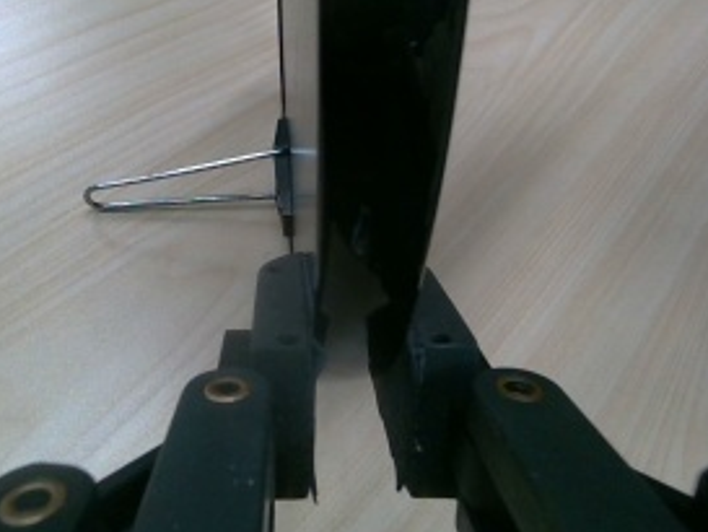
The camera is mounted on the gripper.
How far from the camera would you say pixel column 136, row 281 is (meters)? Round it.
0.19
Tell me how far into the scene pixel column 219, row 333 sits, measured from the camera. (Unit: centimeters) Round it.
19
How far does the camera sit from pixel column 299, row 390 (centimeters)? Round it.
8
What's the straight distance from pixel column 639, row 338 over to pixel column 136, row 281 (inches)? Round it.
8
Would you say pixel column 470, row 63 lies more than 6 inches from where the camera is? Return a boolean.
true
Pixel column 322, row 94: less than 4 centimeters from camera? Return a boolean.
false
